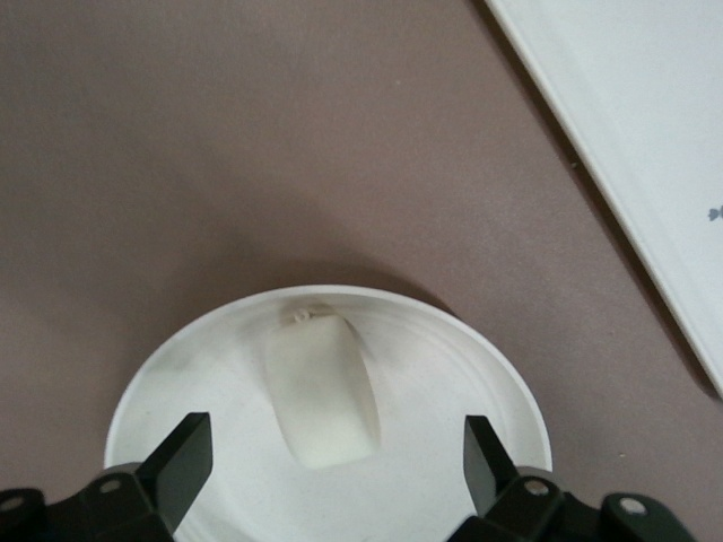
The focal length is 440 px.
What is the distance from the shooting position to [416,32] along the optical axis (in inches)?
6.55

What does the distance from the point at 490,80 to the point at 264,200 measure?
0.336ft

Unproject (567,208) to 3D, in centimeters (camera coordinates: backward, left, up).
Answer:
(-18.5, -8.6, 2.9)

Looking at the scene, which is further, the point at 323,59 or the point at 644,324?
the point at 644,324

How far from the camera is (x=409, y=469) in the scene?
21.2 centimetres

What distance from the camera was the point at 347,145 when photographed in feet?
0.580

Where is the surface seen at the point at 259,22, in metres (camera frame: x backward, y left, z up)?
(-0.164, 0.040, 0.096)

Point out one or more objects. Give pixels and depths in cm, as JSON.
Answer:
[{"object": "bun", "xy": [322, 391], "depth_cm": 18.2}]

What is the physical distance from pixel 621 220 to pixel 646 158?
0.086 ft

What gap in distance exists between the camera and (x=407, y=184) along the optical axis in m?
0.181

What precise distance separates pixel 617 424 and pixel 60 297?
26.6cm

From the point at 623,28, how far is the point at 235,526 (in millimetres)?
277

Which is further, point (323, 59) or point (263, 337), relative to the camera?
point (263, 337)

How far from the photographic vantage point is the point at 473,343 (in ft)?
0.618

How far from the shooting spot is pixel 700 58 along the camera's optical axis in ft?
0.552

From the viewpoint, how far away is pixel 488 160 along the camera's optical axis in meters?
0.180

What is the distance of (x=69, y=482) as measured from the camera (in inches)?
8.48
